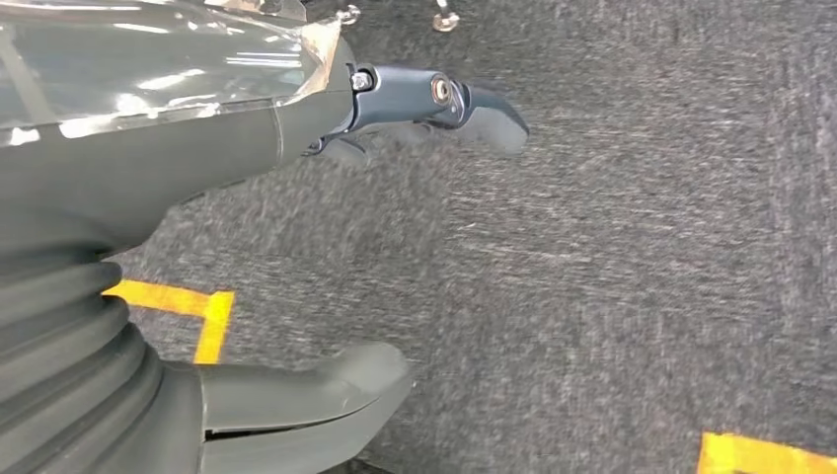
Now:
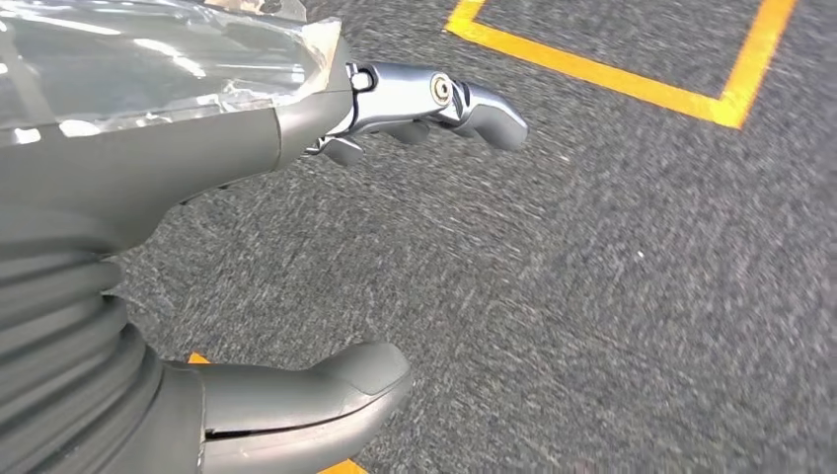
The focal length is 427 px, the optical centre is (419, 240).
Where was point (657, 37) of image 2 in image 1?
out of view
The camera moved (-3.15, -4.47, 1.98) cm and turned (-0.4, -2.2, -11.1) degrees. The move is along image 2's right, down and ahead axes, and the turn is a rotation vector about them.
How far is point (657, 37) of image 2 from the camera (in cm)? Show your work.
Same point in image 1: out of view, so can't triangulate
Depth: about 71.1 cm
